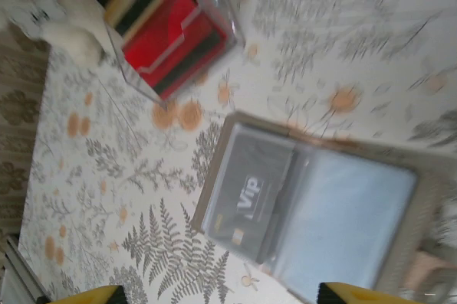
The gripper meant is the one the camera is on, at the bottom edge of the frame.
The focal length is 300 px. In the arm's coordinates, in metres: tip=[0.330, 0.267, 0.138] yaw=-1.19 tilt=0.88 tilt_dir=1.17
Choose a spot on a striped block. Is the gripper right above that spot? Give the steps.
Striped block: at (175, 42)
Going straight down, the gripper lands at: (344, 260)
Offset right in the image: about -0.111 m
Offset up in the image: about 0.170 m
Image right, in the arm's axes = (cos(yaw), sin(yaw)) = (cos(-1.19), sin(-1.19)) = (0.372, -0.928)
Image up, in the arm's axes = (-sin(yaw), cos(yaw)) = (0.928, 0.372)
Move = offset right * image right + offset up * image up = -0.111 * (0.372, -0.928) + 0.170 * (0.928, 0.372) = (0.116, 0.166) m
Goal = tip + move = (0.330, 0.267) + (0.116, 0.166) = (0.446, 0.433) m
Length of the move = sqrt(0.116^2 + 0.166^2) = 0.203 m
Lined up (within 0.02 m)? 0.203 >= 0.02, so no
